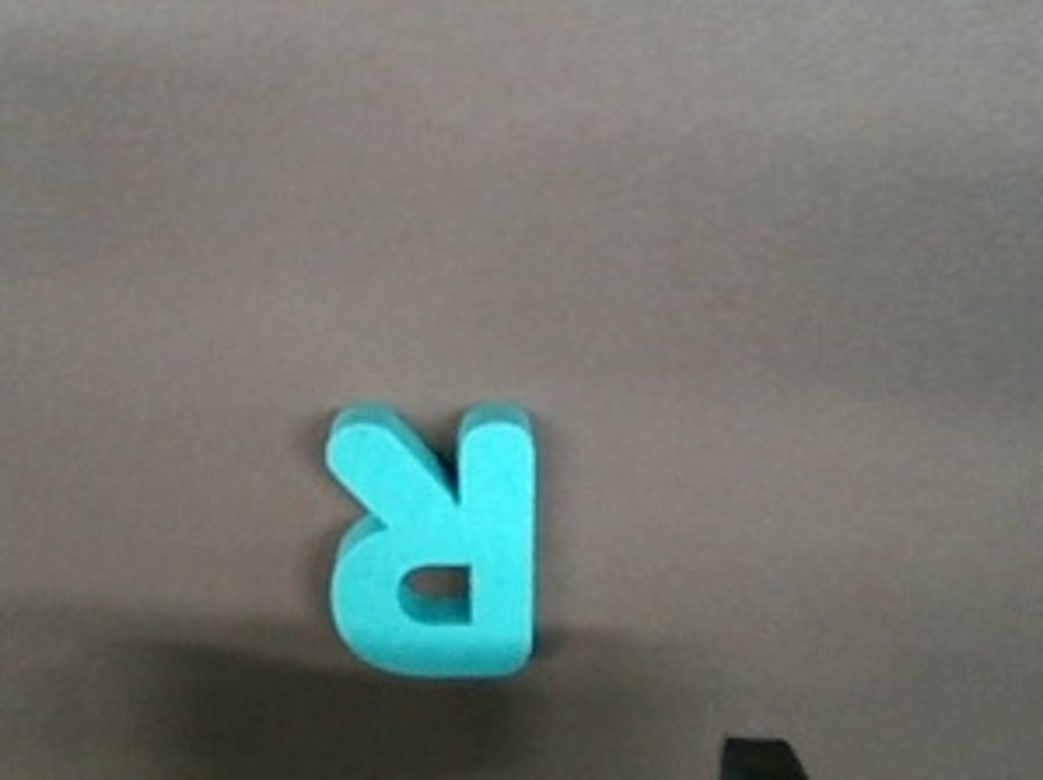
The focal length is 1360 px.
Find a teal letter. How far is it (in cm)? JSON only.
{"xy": [470, 522], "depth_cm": 16.7}
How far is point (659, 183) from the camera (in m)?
0.17
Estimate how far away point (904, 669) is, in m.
0.18
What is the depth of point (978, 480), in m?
0.17
